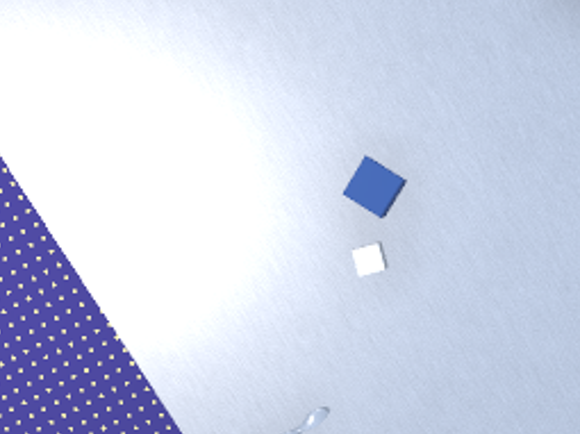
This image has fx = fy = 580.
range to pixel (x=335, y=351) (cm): 41.9
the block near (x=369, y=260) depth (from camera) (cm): 39.2
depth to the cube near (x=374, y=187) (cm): 38.0
